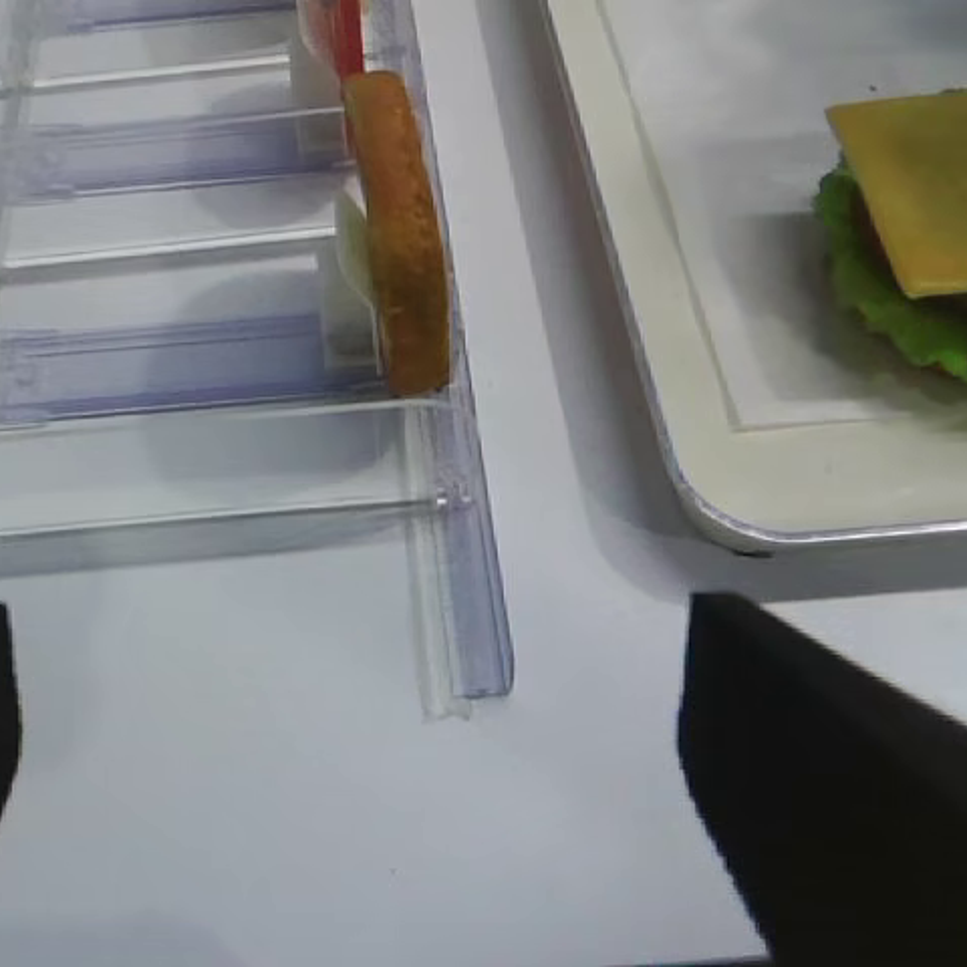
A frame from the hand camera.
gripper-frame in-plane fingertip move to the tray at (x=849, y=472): 16 centimetres to the right and 5 centimetres down
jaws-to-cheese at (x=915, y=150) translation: 19 centimetres to the right, 4 centimetres up and 23 centimetres forward
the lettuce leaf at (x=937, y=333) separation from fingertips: 28 centimetres
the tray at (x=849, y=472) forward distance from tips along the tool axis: 18 centimetres
